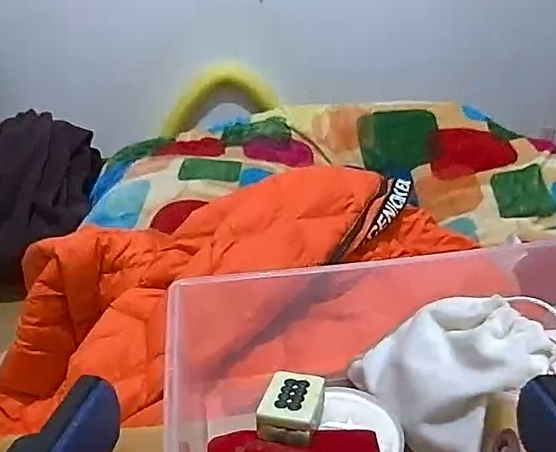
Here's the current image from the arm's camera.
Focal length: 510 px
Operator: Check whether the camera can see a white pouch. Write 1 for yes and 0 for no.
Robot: 1
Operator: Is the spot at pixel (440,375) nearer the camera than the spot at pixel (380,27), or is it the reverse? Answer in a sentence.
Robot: The spot at pixel (440,375) is closer to the camera.
